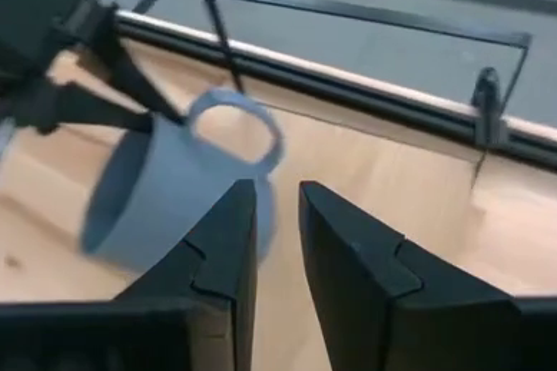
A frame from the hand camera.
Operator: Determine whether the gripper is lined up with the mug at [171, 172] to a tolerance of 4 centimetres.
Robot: no
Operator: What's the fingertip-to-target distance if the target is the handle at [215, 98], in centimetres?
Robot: 13.3 centimetres
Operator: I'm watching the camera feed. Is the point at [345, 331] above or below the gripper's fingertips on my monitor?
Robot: below
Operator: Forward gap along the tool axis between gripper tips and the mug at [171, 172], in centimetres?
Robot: 11.1 centimetres
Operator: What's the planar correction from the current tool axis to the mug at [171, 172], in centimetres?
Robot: left by 4.7 centimetres, down by 5.0 centimetres
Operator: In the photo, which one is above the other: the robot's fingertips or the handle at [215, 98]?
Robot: the handle at [215, 98]
